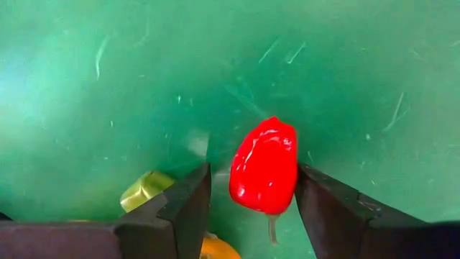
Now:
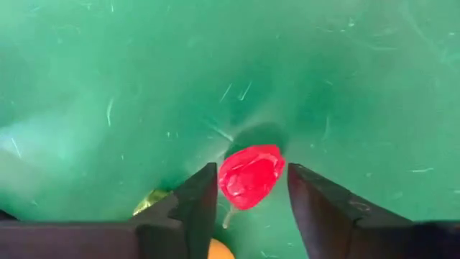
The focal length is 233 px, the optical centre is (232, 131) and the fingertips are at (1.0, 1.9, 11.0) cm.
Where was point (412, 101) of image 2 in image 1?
out of view
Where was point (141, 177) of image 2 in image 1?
[135, 153]
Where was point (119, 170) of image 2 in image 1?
[106, 141]
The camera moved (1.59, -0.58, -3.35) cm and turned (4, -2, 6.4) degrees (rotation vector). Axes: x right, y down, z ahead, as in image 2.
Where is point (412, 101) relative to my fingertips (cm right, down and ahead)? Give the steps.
Match in image 1: out of view, so can't triangulate
Depth: about 11.3 cm
Right of the camera: about 8.9 cm
Down from the camera: about -1.5 cm
Offset = (right, down, depth) - fingertips = (8.9, -1.5, 11.3) - (1.0, 1.9, 11.0) = (7.9, -3.4, 0.3) cm
Between the fingers? no
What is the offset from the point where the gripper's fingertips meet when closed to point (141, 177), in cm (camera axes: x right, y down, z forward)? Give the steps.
Match in image 1: (135, 153)
Lens distortion: small
Without the rotation = (135, 153) rotated by (-4, 2, -6.4) degrees = (147, 179)
Shift in x = 147 - 141 = 6 px, too small to triangulate
Depth: about 14.7 cm
Right of the camera = (x - centre x) * depth / focal length = (141 - 232) * 14.7 / 233 = -5.7 cm
Down from the camera = (y - centre y) * depth / focal length = (177 - 131) * 14.7 / 233 = 2.9 cm
Offset = (right, down, depth) - fingertips = (-5.7, 2.9, 14.7) - (1.0, 1.9, 11.0) = (-6.7, 1.0, 3.7) cm
Between the fingers? no
